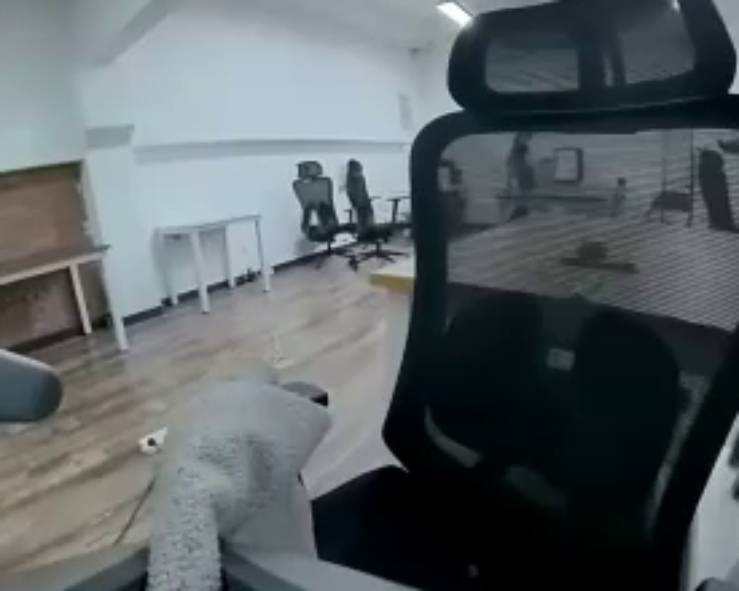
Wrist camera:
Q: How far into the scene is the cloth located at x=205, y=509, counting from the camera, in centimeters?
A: Its depth is about 8.7 centimeters.
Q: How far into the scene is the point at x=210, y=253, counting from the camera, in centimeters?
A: Its depth is about 366.7 centimeters.
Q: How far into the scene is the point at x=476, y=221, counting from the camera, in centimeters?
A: Its depth is about 60.0 centimeters.
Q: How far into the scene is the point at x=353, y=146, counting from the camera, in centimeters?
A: Its depth is about 533.9 centimeters.
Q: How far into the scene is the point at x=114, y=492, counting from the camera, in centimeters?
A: Its depth is about 107.1 centimeters.
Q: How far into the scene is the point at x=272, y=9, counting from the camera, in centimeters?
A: Its depth is about 386.7 centimeters.
